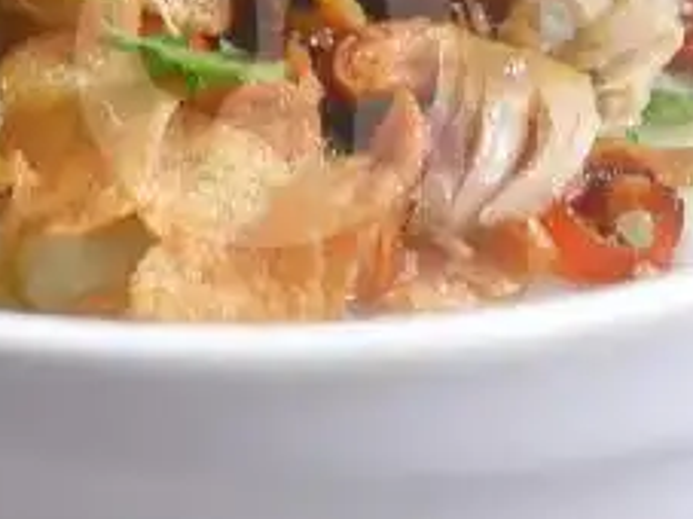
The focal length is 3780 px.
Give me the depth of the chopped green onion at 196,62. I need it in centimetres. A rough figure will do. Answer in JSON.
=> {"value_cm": 32}
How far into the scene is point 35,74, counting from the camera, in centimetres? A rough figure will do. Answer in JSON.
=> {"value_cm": 32}
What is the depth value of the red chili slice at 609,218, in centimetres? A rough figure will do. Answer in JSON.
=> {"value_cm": 32}
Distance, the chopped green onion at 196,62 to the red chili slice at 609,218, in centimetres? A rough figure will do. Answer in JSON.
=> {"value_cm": 4}
